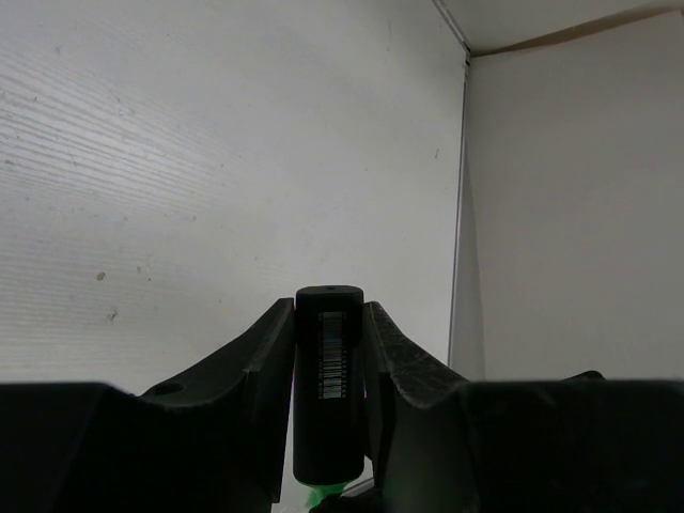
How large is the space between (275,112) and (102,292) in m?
0.215

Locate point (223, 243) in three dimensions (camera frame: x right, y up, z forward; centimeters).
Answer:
(-9.7, 1.6, 33.6)

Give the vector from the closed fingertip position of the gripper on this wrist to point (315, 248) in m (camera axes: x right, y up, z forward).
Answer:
(-0.024, 0.031, 0.279)

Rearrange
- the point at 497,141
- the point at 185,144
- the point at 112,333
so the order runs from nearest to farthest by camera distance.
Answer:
the point at 112,333
the point at 185,144
the point at 497,141

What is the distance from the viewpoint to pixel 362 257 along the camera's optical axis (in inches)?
19.63

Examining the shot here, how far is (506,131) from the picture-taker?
808 millimetres

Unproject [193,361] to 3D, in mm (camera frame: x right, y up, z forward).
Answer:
(-114, -75, 315)

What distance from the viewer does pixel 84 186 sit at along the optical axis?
253 millimetres

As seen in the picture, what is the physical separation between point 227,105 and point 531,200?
61.4 centimetres

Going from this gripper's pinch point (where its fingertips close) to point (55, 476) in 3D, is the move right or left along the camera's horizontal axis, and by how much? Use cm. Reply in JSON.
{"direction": "left", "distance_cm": 1.6}

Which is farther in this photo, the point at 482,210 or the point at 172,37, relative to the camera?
the point at 482,210

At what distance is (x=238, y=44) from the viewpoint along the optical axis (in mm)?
347

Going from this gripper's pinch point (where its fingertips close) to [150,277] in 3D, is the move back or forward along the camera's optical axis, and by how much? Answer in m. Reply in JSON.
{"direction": "forward", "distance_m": 0.137}

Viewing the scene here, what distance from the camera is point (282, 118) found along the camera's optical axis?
38.8cm

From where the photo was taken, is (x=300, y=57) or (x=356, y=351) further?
(x=300, y=57)

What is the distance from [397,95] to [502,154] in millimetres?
339

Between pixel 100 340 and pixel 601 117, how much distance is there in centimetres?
81.9

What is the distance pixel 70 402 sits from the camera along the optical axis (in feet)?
0.111

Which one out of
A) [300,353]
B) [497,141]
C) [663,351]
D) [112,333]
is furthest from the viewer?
[497,141]

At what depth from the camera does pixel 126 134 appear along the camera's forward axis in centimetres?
27.3

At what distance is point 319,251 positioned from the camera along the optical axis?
0.433 m

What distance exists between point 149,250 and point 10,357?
0.098 m

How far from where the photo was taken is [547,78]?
2.567 feet

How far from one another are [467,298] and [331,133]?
46.2 cm

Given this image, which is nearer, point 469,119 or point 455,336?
point 455,336

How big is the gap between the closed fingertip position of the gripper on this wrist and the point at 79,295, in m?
0.185

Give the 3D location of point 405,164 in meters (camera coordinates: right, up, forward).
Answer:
(0.084, 0.137, 0.583)
